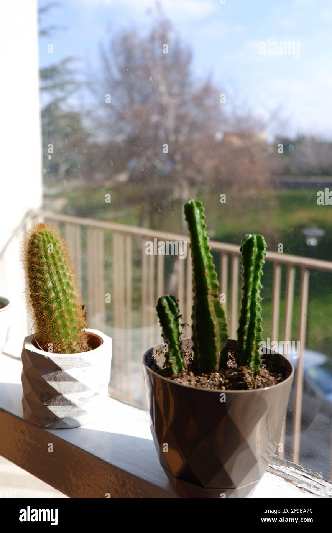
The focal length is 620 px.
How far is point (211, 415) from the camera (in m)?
0.516
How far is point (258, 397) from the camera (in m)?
0.515
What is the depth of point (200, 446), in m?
0.527
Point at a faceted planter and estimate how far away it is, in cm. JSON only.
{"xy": [214, 431], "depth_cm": 52.0}
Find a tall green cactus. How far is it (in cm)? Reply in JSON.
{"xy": [205, 296], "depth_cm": 53.7}
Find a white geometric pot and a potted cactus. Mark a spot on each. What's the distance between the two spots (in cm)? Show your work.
White geometric pot: at (66, 384), depth: about 66.0 cm
Potted cactus: at (216, 381), depth: about 54.3 cm
Difference across the image: about 15.1 cm
Depth difference = 66.0 - 54.3 = 11.7 cm
Distance = sqrt(difference across the image^2 + depth difference^2) = sqrt(15.1^2 + 11.7^2) = 19.1 cm
